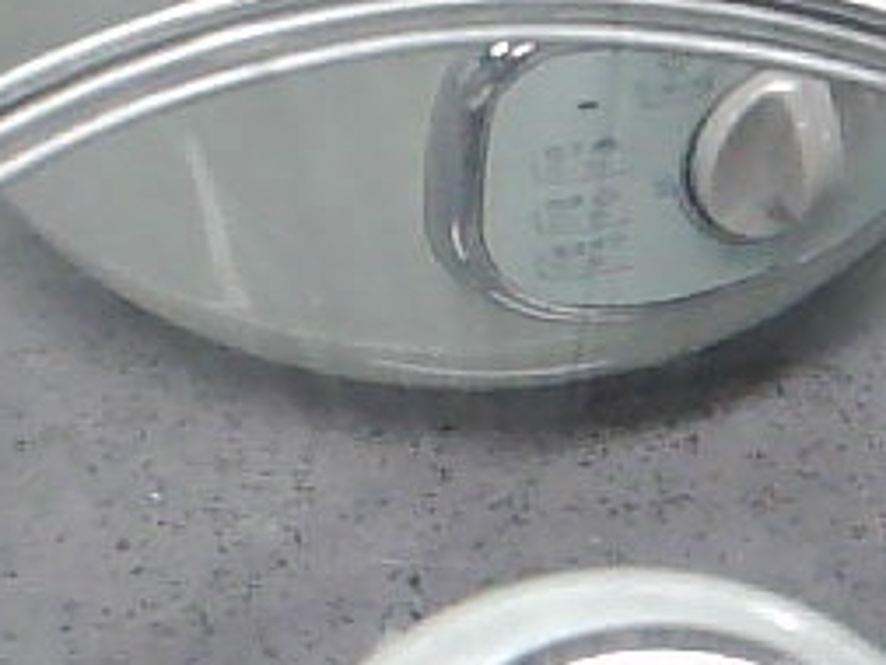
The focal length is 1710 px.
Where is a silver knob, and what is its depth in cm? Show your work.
Pixel: (772, 141)
Edge pixels: (691, 155), (842, 155)
Apparent span = 842 - 691 = 151 px
Real span ≈ 2.9 cm
Depth = focal length * real span / apparent span = 1710 * 2.9 / 151 = 32.8 cm
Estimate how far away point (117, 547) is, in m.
0.358
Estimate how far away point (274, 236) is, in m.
0.327
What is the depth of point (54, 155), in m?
0.187
